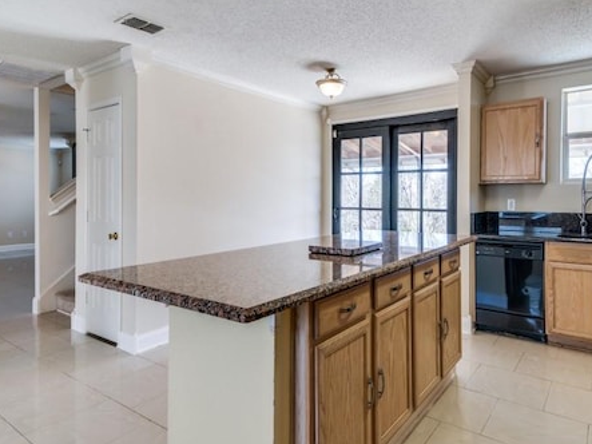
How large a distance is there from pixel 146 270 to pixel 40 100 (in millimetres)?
4096

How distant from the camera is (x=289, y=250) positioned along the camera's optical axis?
7.28 ft

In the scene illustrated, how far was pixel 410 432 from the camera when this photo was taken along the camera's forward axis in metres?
2.17

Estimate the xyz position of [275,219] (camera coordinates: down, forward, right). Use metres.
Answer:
(-0.03, 4.73, -0.21)

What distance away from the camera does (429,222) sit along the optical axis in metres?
4.49

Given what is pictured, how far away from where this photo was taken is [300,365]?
1416 mm

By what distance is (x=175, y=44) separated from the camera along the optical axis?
3196mm

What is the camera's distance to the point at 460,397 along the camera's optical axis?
2.52m

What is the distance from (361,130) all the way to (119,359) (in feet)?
11.6

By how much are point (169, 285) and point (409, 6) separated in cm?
218

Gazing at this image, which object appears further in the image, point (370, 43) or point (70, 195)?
point (70, 195)

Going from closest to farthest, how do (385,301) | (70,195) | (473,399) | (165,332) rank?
1. (385,301)
2. (473,399)
3. (165,332)
4. (70,195)

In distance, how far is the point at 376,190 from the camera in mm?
4897

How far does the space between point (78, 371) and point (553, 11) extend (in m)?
4.08

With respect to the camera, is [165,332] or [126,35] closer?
[126,35]

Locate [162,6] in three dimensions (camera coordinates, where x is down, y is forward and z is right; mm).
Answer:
(-1347, 2537, -823)

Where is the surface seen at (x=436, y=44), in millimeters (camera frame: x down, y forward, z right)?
(-1387, 3043, 1102)

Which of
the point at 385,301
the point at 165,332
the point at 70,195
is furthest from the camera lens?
the point at 70,195

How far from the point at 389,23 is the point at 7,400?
3419 mm

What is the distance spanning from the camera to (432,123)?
14.5 ft

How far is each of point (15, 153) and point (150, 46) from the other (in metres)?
7.73

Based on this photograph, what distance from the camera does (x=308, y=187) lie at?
5177mm
